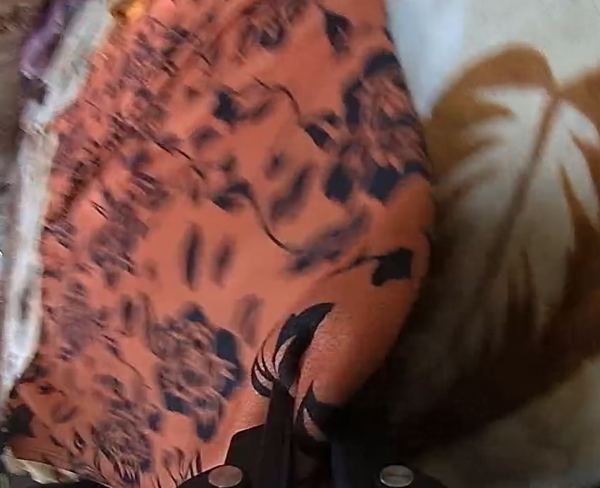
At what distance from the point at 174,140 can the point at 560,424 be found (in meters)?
0.25

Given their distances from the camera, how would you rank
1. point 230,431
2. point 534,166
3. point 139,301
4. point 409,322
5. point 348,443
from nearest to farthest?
point 348,443 → point 534,166 → point 409,322 → point 230,431 → point 139,301

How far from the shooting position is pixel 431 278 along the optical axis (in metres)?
0.14

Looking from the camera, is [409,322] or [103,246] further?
[103,246]

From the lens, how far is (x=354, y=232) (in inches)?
5.78

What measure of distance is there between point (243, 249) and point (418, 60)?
0.360 ft

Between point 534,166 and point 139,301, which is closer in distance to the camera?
point 534,166

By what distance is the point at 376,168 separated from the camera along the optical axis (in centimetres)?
14.7

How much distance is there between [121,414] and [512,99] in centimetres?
28.8

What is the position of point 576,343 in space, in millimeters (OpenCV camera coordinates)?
(79, 27, 101)

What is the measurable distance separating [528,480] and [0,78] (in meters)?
0.91

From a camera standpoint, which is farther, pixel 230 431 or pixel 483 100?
pixel 230 431

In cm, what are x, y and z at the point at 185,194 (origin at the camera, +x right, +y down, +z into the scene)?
(-6.5, -2.8, 23.6)

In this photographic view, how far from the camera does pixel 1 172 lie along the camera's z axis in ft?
2.85

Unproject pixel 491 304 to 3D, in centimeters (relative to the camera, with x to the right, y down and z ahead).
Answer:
(5.8, 1.8, 12.1)

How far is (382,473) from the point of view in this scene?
0.245 ft

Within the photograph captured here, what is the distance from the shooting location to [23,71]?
65.6cm

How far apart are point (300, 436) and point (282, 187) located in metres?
0.11

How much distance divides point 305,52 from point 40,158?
650 mm

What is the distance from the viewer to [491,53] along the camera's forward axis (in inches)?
5.21

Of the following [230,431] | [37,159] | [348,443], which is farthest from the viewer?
[37,159]

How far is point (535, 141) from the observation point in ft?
0.38

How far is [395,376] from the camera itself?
0.454 feet
